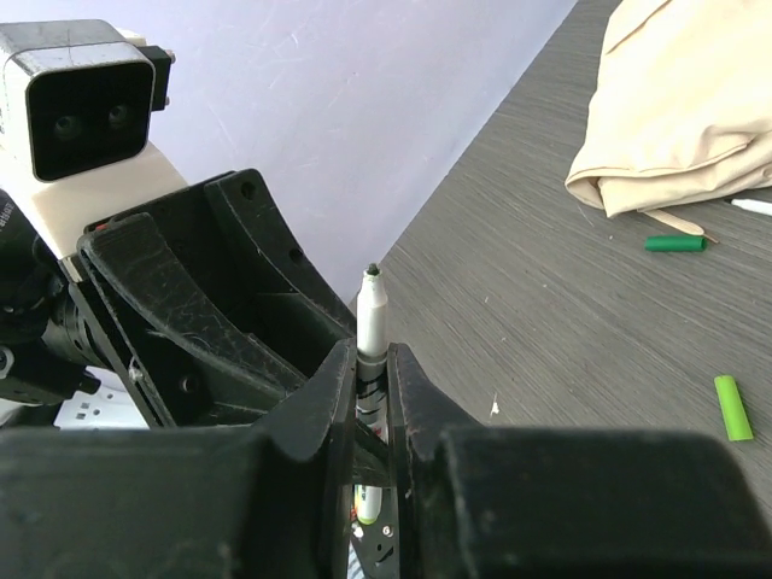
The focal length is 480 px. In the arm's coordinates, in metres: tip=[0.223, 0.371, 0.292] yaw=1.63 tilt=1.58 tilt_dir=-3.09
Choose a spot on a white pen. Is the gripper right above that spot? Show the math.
White pen: at (370, 300)
Going straight down, the gripper lands at: (691, 522)
Offset right in the picture ≈ 0.021 m (as if seen from straight overhead; perspective puts the point's pixel left of the landing spot)
Offset up in the picture ≈ -0.003 m
Picture right, in the arm's axes = (cos(yaw), sin(yaw)) = (cos(1.63), sin(1.63)) = (-0.059, 0.998)
Picture up, in the arm's axes = (-sin(yaw), cos(yaw)) = (-0.998, -0.059)
Move = offset right · picture right + offset up · picture up = 0.021 · (-0.059, 0.998) + (-0.003) · (-0.998, -0.059) = (0.002, 0.021) m
Goal = tip + move = (0.223, 0.371) + (0.002, 0.021) = (0.225, 0.392) m
Length of the move = √(0.002² + 0.021²) = 0.021 m
Lined up (within 0.02 m)? 0.021 ≥ 0.02, so no
